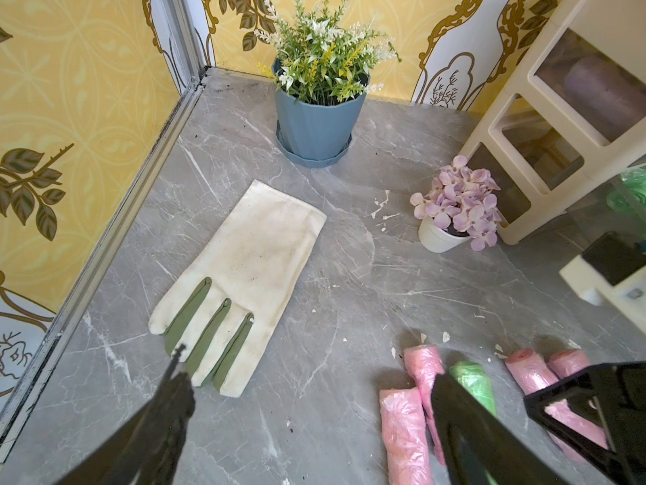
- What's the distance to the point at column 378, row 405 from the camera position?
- 31.0 centimetres
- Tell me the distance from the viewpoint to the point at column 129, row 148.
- 42.9 centimetres
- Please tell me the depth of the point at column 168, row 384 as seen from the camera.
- 8.3 centimetres
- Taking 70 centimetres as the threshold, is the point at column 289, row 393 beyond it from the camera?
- No
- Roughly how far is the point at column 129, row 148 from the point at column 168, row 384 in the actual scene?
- 48.0 centimetres
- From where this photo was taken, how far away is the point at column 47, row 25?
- 28.0 centimetres
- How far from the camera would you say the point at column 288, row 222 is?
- 39.4 centimetres
